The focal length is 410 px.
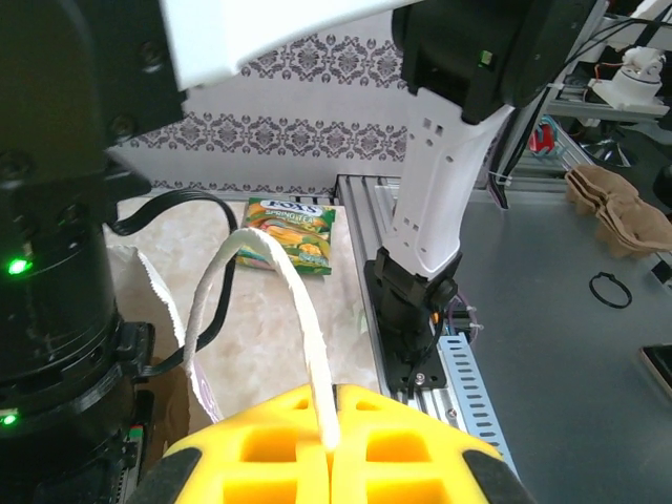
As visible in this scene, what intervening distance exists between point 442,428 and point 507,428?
459mm

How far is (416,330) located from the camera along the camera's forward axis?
19.68 inches

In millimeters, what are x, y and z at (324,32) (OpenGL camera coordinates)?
(-6, 309, -567)

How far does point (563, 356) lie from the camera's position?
1.766ft

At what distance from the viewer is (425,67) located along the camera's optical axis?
26.2 centimetres

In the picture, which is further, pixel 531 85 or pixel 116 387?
pixel 531 85

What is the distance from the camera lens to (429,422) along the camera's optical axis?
7.4 cm

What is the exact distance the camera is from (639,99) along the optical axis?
1.132 m

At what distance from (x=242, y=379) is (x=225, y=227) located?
0.251 m

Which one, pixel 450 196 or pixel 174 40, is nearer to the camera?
pixel 174 40

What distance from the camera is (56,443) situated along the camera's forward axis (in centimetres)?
14.1

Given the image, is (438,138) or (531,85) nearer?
(531,85)

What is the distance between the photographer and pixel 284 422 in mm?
73

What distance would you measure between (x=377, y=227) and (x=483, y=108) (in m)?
0.420

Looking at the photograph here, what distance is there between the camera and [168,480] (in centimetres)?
5.7

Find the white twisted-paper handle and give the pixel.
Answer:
(301, 309)

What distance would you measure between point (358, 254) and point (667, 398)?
435mm

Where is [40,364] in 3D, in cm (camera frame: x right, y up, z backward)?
(-8.6, -3.3, -12.2)
